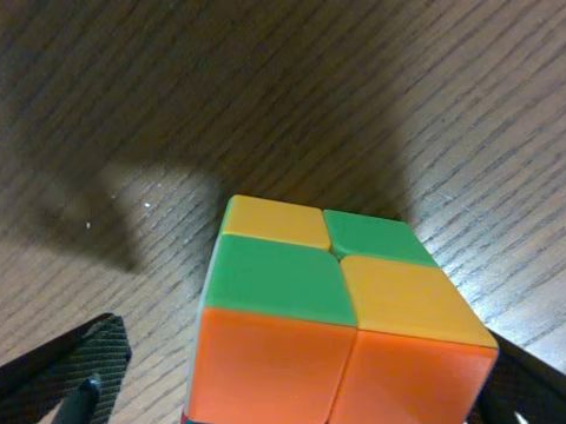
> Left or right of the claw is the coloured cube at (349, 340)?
right
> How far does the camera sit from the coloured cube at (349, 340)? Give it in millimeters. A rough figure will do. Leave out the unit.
59
